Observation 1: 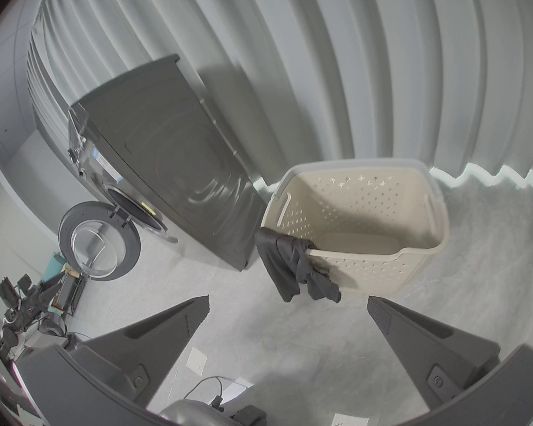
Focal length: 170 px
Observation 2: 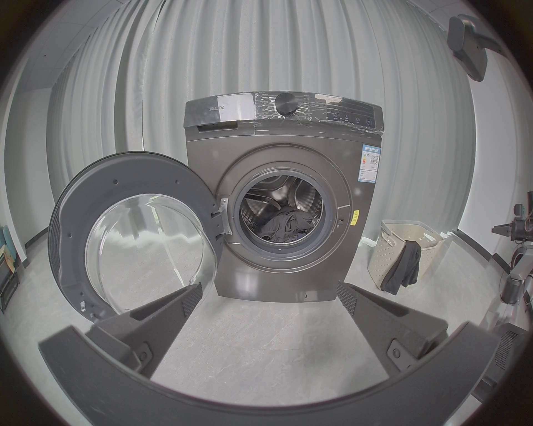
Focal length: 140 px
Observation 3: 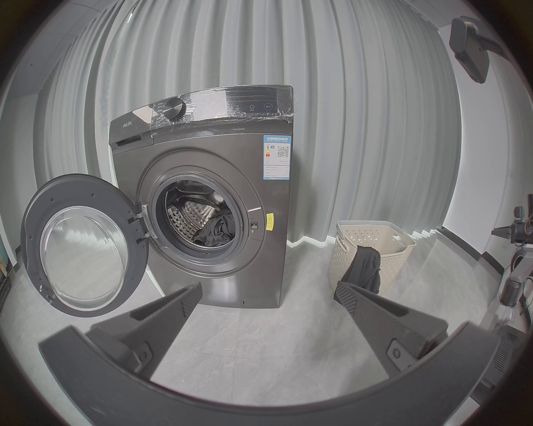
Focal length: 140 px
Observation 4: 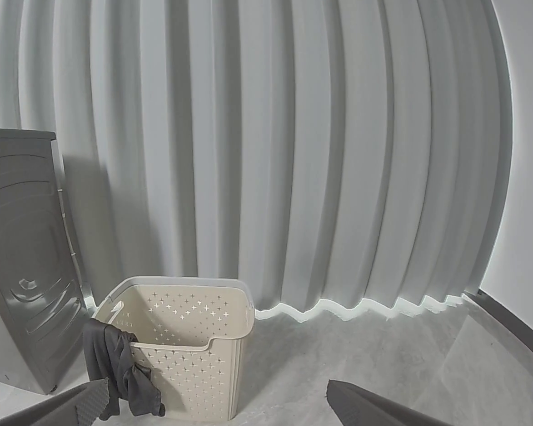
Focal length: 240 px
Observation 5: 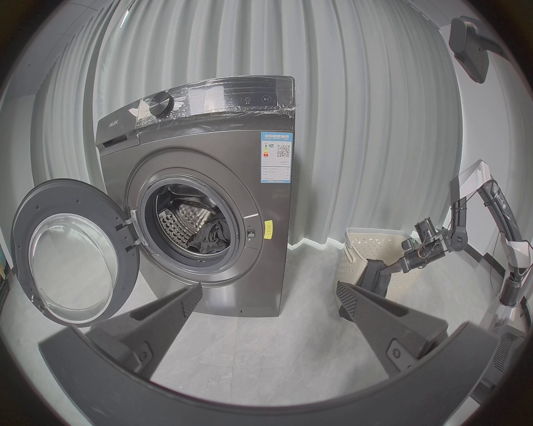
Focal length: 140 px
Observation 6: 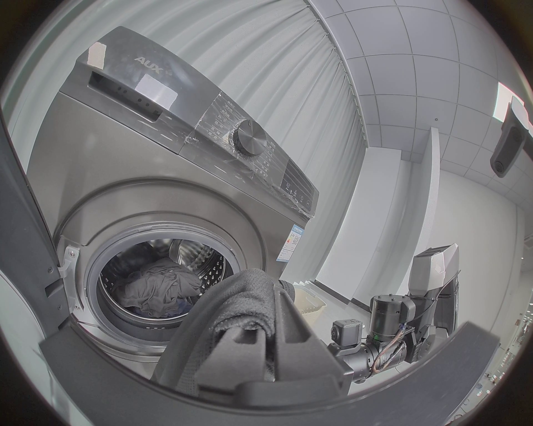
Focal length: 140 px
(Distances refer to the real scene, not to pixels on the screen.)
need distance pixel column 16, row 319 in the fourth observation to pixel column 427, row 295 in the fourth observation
~181.9 centimetres.
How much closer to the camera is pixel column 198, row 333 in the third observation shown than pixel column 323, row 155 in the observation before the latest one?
37.6 centimetres.
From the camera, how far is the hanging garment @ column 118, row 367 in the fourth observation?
~36.5 centimetres.
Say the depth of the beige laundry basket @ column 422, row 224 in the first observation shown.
~31.3 centimetres.
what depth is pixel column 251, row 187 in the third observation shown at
~37.8 centimetres.
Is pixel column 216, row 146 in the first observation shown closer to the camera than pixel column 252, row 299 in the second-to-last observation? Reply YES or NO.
NO.
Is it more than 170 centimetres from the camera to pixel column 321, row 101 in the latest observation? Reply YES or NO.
NO.
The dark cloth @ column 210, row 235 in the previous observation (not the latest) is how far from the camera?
~52.0 centimetres.
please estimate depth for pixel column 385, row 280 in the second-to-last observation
~42.3 centimetres.
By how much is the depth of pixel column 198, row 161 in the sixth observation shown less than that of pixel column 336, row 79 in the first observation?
30.3 centimetres.
